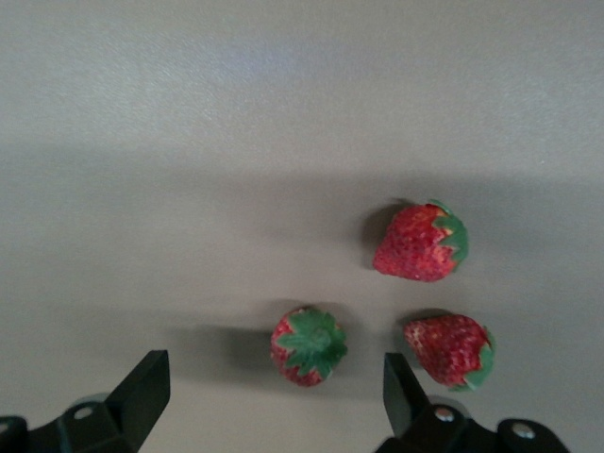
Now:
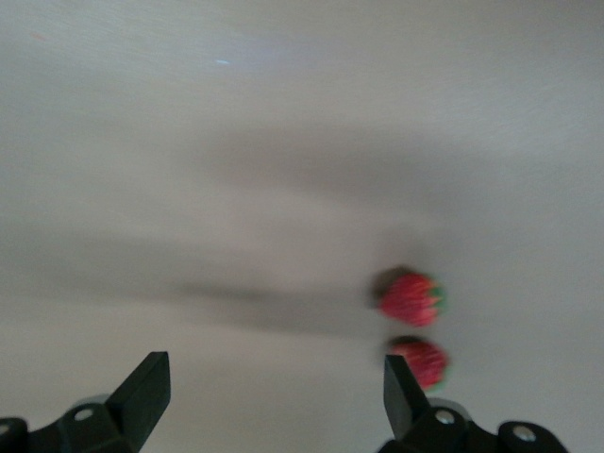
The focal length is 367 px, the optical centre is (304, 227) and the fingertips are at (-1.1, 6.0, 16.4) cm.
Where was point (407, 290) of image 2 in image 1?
[406, 223]
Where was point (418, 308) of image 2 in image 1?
[420, 245]
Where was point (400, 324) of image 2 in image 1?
[406, 286]
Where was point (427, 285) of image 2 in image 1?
[432, 214]
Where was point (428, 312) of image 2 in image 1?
[436, 252]
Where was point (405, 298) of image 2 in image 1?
[403, 234]
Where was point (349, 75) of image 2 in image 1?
out of view
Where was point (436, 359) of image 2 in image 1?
[467, 335]
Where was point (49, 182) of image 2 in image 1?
out of view
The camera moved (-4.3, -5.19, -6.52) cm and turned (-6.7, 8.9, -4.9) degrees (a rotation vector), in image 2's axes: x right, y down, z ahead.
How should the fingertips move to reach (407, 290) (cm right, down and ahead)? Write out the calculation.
In image 1: (406, 223)
Lens distortion: small
Without the rotation = (406, 223) rotated by (6.7, -8.9, 4.9) degrees = (349, 187)
Parallax in y = 187 − 290 = -103 px
Pixels from centre = 187 − 227 = -40 px
Depth = (focal length × move down − pixels from centre × move ahead) / parallax = (367 × (-5.19) − (-40) × (-6.52)) / (-103) = (-1904.73 − 260.8) / (-103) = -2165.53 / (-103) = 21.0 cm
Right of the camera = (x − centre x) × depth / focal length = (407 − 304) × 21.0 / 367 = 5.9 cm
Down from the camera = (y − centre y) × depth / focal length = (290 − 227) × 21.0 / 367 = 3.6 cm
From the fingertips = (right, down, depth) − fingertips = (5.9, 3.6, 21.0) − (-1.1, 6.0, 16.4) = (7.0, -2.4, 4.6) cm
Between the fingers? no
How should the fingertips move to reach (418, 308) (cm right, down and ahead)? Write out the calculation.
In image 1: (420, 245)
Lens distortion: small
Without the rotation = (420, 245) rotated by (6.7, -8.9, 4.9) degrees = (360, 209)
Parallax in y = 209 − 308 = -99 px
Pixels from centre = 209 − 227 = -18 px
Depth = (focal length × move down − pixels from centre × move ahead) / parallax = (367 × (-5.19) − (-18) × (-6.52)) / (-99) = (-1904.73 − 117.36) / (-99) = -2022.09 / (-99) = 20.4 cm
Right of the camera = (x − centre x) × depth / focal length = (418 − 304) × 20.4 / 367 = 6.3 cm
Down from the camera = (y − centre y) × depth / focal length = (308 − 227) × 20.4 / 367 = 4.5 cm
From the fingertips = (right, down, depth) − fingertips = (6.3, 4.5, 20.4) − (-1.1, 6.0, 16.4) = (7.4, -1.5, 4.0) cm
Between the fingers? no
